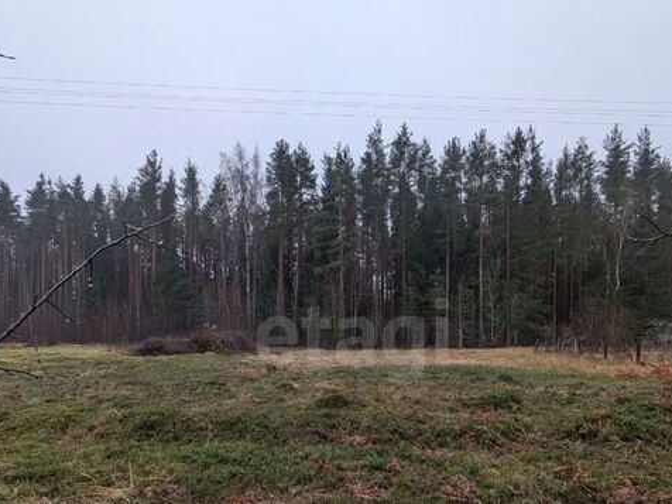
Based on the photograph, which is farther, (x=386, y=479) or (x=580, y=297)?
(x=580, y=297)

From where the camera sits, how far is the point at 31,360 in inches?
666

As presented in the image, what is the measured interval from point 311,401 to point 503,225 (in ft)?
98.7

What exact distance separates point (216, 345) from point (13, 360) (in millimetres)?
7309

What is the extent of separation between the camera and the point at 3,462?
18.9 feet

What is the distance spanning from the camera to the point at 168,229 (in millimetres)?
38496

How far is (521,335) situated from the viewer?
3373 cm

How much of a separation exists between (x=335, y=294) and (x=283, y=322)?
148 inches

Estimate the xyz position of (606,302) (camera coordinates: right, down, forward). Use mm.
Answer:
(12389, 2327, 27399)

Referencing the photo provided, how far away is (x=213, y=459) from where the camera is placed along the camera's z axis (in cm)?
572

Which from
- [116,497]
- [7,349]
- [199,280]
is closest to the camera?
[116,497]

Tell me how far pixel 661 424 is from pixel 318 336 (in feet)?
87.8

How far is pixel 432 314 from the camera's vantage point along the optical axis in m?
34.7

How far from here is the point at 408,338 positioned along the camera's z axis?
113 ft

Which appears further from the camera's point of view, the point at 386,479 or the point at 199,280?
the point at 199,280

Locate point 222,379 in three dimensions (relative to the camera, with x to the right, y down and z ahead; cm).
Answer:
(-191, 214, 1027)

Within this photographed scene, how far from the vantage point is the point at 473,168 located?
36728 millimetres

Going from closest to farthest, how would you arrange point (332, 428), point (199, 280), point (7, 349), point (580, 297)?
1. point (332, 428)
2. point (7, 349)
3. point (580, 297)
4. point (199, 280)

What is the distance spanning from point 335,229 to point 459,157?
9.18 metres

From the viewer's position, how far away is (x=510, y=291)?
34.0 metres

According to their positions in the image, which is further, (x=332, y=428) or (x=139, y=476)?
(x=332, y=428)

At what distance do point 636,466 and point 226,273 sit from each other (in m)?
35.2

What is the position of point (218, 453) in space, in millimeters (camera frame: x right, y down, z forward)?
(-1127, 1935, 5846)
